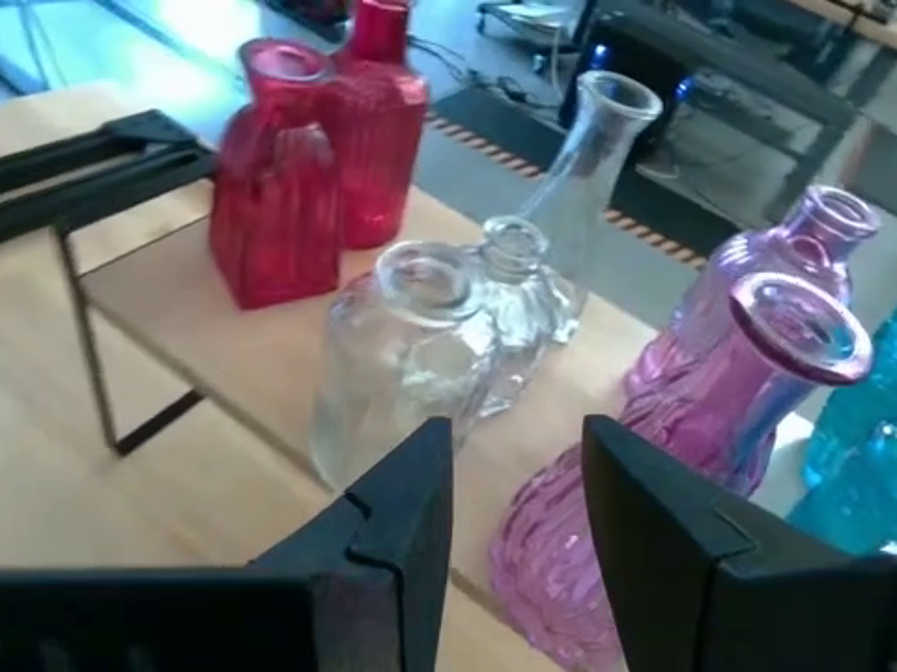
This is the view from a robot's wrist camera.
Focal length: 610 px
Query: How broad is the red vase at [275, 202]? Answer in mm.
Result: Just about 51 mm.
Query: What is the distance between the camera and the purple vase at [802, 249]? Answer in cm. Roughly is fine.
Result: I'd estimate 24 cm.
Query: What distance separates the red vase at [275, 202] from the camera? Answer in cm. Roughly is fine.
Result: It's about 26 cm away.
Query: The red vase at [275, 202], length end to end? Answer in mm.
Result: close to 115 mm
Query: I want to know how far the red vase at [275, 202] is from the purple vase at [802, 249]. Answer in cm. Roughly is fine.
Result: Looks like 22 cm.
